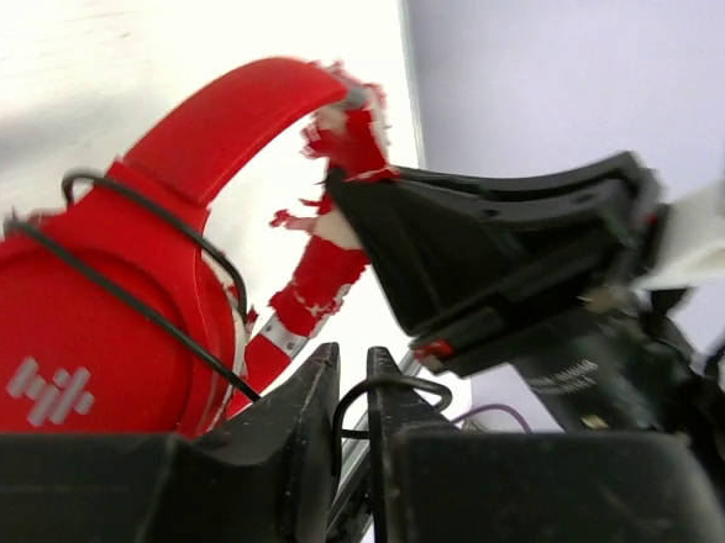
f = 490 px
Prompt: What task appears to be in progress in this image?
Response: Handling a pair of worn headphones

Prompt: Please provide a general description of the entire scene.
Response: A pair of red headphones with badly peeling headband padding is seen above a white surface, with a black robotic gripper at the headband. A round ear cup bearing a pale logo is at the left, and dark gripper fingers with a black cable are visible along the bottom edge. A pale grey area lies beyond the white surface.

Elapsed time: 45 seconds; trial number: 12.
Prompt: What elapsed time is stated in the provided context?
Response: 45 seconds

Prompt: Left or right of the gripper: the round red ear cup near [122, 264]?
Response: left

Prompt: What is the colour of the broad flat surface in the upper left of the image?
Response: White

